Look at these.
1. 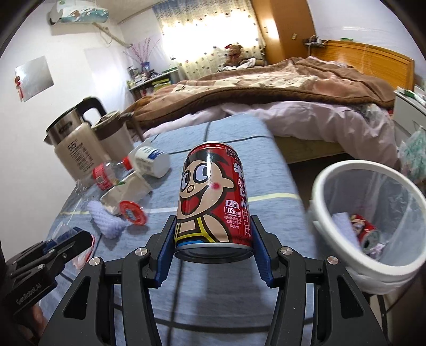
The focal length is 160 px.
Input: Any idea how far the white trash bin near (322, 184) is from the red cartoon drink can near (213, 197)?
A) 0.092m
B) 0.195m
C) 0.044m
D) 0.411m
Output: B) 0.195m
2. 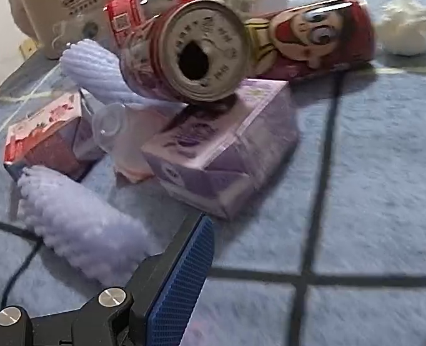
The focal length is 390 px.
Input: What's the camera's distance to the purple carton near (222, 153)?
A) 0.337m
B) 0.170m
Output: B) 0.170m
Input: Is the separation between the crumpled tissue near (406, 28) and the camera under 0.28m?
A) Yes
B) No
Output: A) Yes
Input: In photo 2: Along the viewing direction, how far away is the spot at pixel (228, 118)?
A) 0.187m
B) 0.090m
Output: A) 0.187m
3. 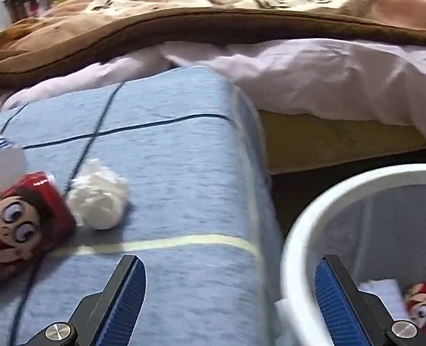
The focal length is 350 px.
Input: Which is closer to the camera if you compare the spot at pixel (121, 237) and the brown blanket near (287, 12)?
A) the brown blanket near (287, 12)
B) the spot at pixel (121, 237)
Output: B) the spot at pixel (121, 237)
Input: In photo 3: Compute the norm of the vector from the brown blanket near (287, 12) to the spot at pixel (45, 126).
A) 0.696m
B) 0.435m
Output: B) 0.435m
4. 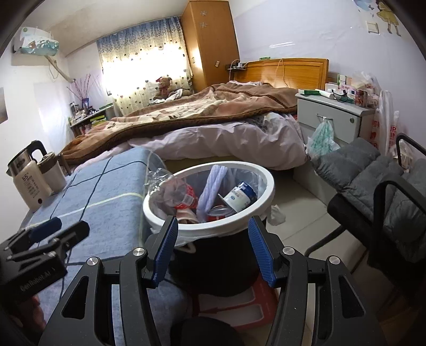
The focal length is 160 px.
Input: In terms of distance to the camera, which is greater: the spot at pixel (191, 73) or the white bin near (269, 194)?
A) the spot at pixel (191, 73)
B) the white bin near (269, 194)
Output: A) the spot at pixel (191, 73)
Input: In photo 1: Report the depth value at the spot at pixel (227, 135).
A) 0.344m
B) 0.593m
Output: A) 0.344m
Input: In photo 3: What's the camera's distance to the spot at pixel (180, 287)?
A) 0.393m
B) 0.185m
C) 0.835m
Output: B) 0.185m
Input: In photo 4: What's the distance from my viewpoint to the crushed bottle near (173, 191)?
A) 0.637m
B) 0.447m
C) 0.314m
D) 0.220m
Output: C) 0.314m
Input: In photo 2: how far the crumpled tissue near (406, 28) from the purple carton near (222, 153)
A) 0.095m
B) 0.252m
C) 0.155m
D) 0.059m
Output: C) 0.155m
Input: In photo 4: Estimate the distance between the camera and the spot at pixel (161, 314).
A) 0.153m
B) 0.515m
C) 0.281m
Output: A) 0.153m
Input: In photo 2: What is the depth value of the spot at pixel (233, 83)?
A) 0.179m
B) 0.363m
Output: A) 0.179m
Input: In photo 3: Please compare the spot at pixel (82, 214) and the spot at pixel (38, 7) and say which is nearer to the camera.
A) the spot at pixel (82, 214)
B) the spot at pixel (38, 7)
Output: A) the spot at pixel (82, 214)
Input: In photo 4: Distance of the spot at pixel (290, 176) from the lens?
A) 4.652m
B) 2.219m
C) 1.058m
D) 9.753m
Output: C) 1.058m
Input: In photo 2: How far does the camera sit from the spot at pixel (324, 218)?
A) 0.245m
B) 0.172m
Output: B) 0.172m
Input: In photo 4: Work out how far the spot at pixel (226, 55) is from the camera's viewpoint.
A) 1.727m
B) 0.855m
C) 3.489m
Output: A) 1.727m
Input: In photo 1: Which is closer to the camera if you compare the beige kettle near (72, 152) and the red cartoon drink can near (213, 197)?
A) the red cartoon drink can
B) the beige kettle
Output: A) the red cartoon drink can
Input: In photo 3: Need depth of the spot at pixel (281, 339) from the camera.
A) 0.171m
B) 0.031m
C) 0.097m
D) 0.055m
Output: A) 0.171m
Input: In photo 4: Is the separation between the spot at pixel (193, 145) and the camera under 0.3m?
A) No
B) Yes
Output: A) No
